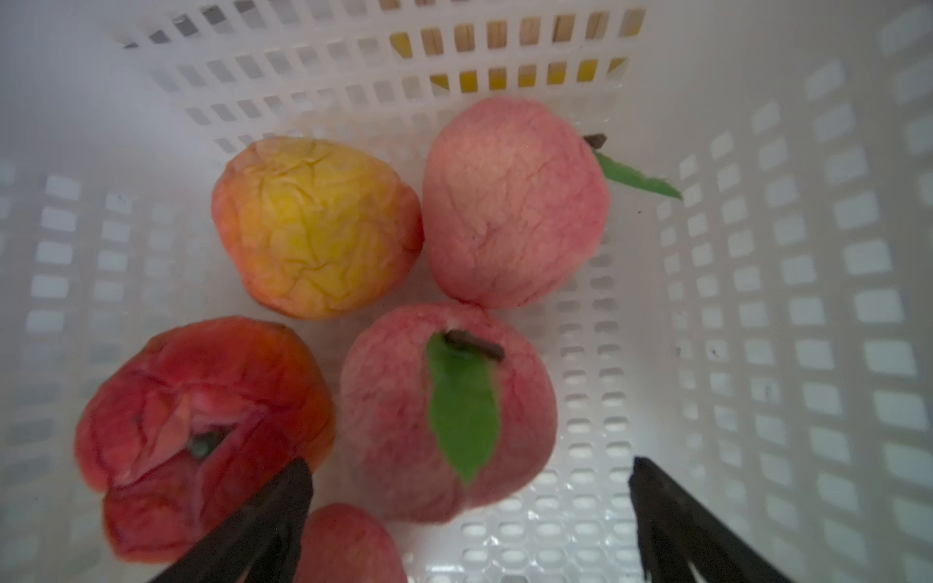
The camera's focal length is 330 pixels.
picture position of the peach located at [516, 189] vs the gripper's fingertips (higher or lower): Higher.
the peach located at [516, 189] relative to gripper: 0.013 m right, 0.070 m up, 0.030 m forward.
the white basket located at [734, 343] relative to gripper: 0.088 m right, 0.024 m up, 0.028 m forward.
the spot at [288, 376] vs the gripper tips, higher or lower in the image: Higher.
